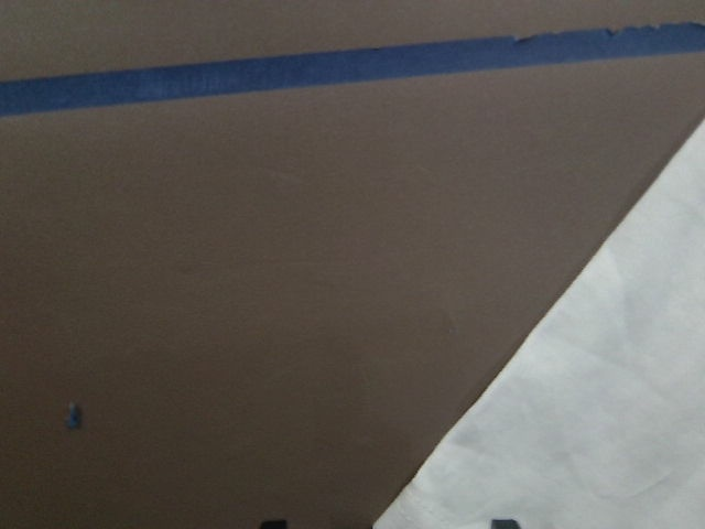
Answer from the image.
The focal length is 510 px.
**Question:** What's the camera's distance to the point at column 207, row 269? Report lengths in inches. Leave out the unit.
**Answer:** 6.3

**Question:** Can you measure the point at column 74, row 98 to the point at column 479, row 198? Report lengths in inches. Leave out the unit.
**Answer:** 5.0

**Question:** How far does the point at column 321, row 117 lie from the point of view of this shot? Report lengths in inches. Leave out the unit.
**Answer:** 6.3

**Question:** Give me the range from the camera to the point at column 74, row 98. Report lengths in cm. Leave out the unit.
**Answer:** 15.2

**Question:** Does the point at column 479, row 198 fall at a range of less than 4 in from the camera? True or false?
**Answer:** false

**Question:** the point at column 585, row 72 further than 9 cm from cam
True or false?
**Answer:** true

